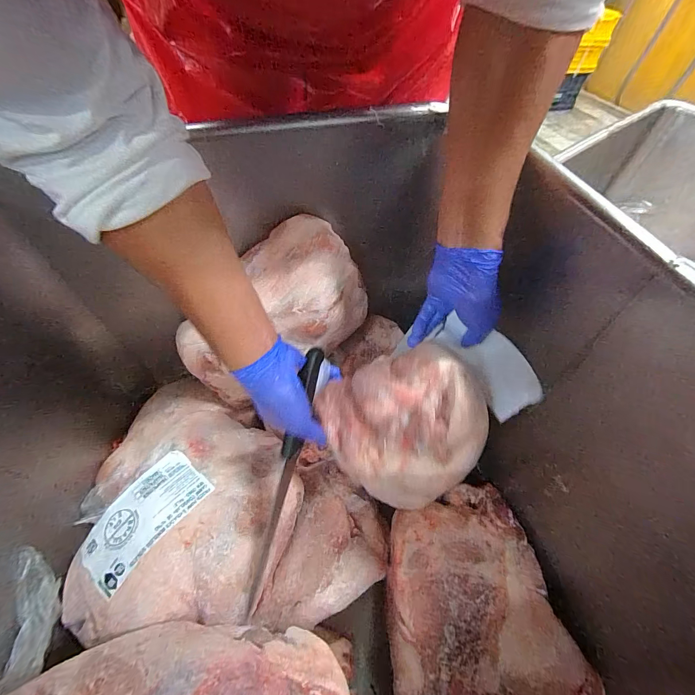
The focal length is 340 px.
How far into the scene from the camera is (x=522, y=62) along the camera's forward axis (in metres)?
0.283

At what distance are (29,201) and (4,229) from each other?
6.2 cm

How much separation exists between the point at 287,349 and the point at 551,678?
0.499 m

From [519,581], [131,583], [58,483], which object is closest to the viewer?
[131,583]

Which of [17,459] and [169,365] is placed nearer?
[17,459]

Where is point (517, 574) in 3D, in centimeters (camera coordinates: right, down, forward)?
(23.4, 31.2, 46.9)

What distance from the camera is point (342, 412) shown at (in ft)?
1.400

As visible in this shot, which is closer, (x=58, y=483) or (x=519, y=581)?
(x=519, y=581)

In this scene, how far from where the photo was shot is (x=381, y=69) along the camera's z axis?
16.07 inches

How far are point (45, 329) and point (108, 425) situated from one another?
20.5cm

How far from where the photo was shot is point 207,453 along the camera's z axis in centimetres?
49.0

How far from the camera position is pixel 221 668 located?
33.4cm

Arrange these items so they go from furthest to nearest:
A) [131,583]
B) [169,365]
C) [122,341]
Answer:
[169,365], [122,341], [131,583]

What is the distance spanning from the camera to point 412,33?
0.386 metres

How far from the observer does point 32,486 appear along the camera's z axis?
48.3 cm

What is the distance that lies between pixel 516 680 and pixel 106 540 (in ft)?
1.711

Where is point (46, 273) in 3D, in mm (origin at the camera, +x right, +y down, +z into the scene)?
(-407, -100, 466)

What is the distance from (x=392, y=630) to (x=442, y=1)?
75.5 centimetres

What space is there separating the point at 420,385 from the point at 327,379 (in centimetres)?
13.6

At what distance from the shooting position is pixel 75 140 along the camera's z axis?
0.770 feet

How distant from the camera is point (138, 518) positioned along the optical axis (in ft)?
1.386

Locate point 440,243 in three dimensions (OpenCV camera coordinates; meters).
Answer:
(0.104, -0.116, 0.384)

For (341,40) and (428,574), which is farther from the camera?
(428,574)
